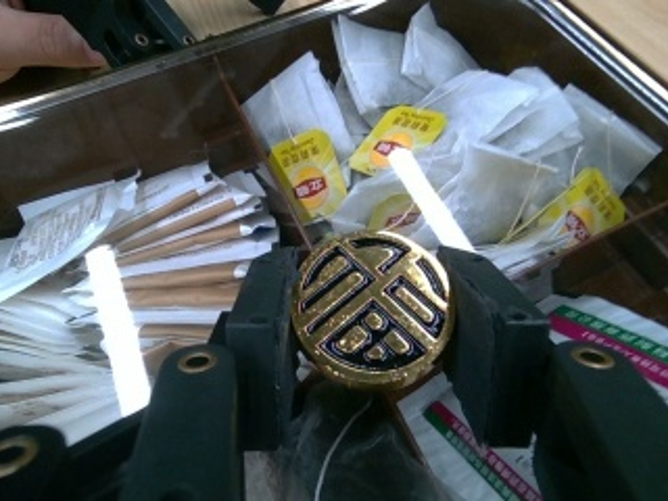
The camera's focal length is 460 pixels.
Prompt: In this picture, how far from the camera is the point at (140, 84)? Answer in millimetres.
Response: Approx. 170 millimetres

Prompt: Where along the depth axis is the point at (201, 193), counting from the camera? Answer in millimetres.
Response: Approx. 167 millimetres

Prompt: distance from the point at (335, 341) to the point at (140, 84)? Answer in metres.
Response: Approx. 0.137 metres

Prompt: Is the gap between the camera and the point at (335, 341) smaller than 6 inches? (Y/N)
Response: Y

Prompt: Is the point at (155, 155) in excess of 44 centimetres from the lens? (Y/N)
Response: N

